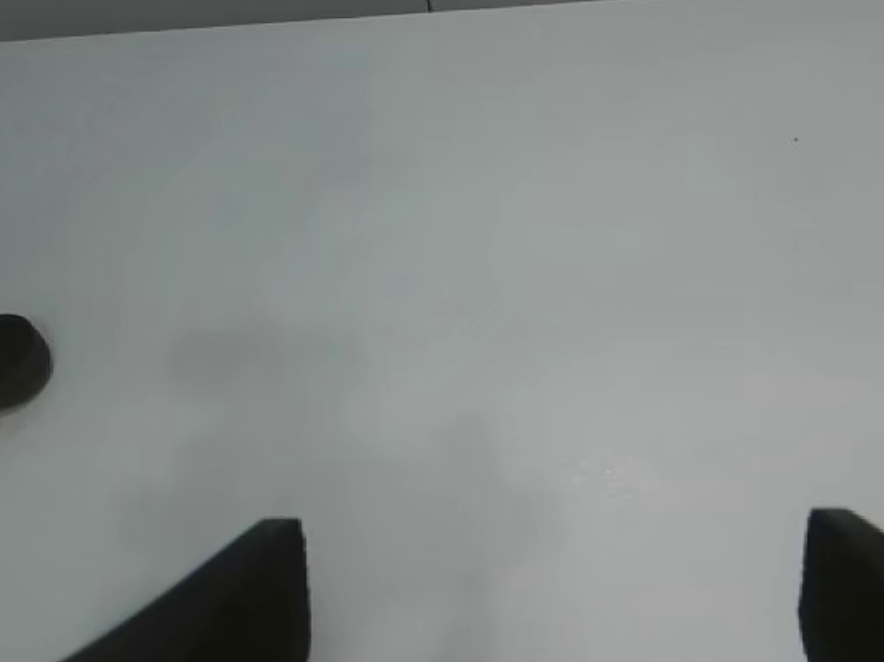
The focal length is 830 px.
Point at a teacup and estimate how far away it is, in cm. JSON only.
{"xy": [20, 363], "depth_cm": 40.6}
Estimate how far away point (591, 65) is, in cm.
57.5
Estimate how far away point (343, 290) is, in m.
0.458
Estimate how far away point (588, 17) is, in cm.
60.9
